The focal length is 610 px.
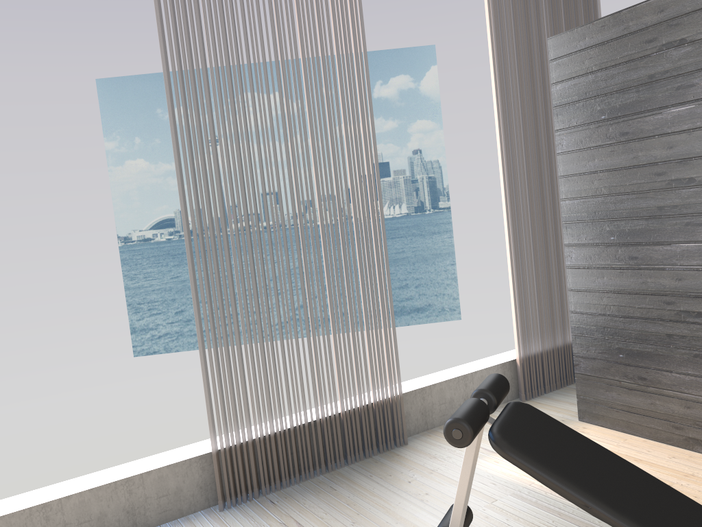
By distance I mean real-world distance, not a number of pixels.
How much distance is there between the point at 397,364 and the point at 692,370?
144cm

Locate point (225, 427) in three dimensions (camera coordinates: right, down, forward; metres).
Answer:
(-0.59, 0.77, 2.84)

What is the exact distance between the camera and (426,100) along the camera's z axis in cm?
3219

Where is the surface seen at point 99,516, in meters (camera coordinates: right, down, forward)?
(-1.09, 1.09, 2.63)

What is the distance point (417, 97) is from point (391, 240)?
7703 mm

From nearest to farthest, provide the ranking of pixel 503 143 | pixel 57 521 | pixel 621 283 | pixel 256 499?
pixel 57 521
pixel 256 499
pixel 621 283
pixel 503 143

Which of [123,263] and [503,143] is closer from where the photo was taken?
[503,143]

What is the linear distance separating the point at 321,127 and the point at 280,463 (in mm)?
1717

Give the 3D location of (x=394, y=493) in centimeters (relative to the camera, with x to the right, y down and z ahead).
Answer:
(20, 107, 283)

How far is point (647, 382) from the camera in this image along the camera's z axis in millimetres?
3078

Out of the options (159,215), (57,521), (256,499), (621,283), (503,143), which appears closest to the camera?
(57,521)

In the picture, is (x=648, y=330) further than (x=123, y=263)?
No

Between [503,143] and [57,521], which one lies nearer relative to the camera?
[57,521]

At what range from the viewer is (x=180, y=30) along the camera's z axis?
2714 mm

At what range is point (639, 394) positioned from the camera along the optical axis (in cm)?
313

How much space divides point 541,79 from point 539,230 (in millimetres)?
987

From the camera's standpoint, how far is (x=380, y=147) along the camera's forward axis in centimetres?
3226

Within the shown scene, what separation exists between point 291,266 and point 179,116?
2996 cm

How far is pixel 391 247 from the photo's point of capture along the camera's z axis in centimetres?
3267

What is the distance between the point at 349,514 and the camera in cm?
267

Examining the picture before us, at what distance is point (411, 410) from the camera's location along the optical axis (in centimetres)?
352

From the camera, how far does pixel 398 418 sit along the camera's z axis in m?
3.37

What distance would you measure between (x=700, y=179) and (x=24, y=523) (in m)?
3.24
